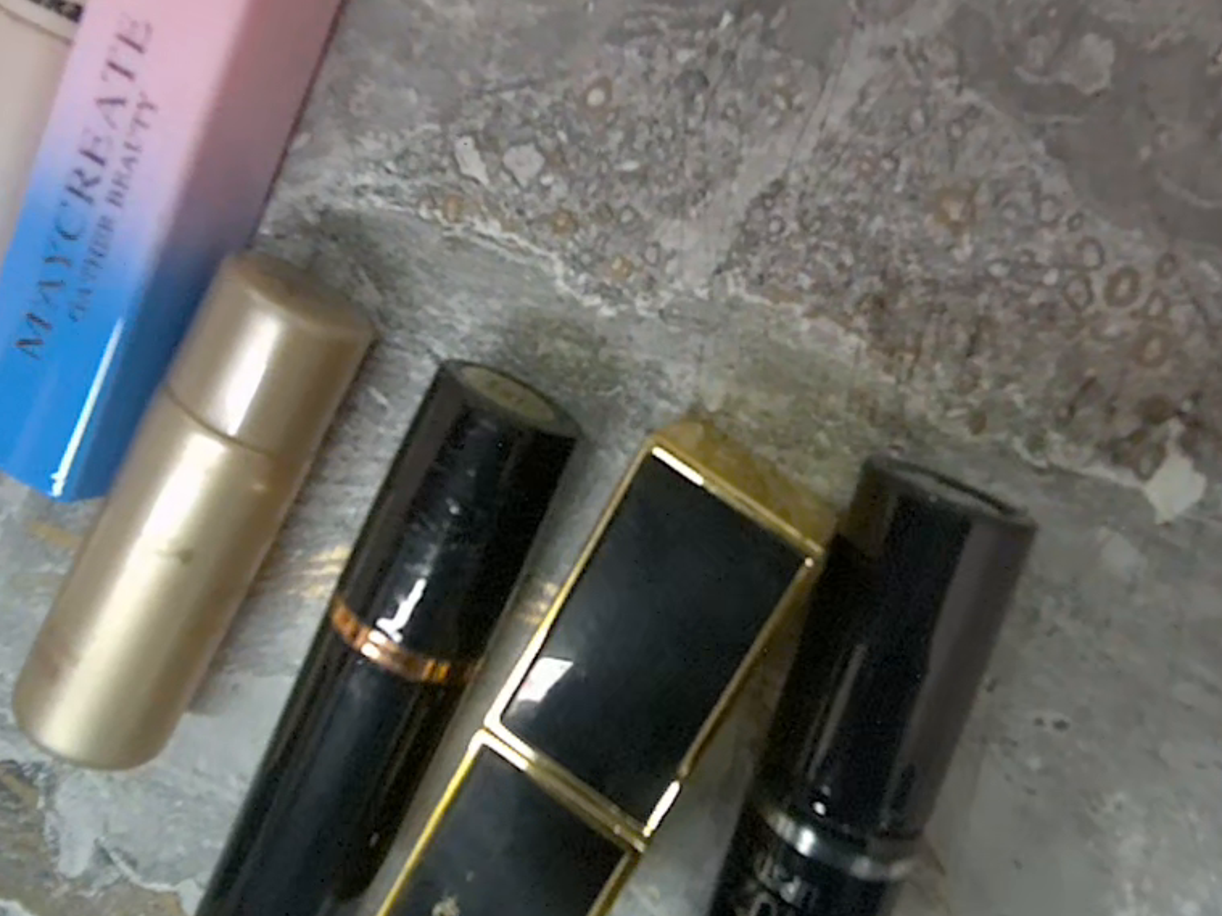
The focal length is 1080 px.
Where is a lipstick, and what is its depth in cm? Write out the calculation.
Location: (931, 548)
Edge pixels: (755, 782), (920, 843)
Span in the image = √((920 − 755)² + (843 − 782)²) = 176 px
Actual span ≈ 1.9 cm
Distance from the camera = focal length × actual span ÷ span in the image = 1080 × 1.9 ÷ 176 = 11.7 cm
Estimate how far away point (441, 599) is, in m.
0.129
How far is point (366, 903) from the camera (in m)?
0.145
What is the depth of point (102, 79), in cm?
12.8
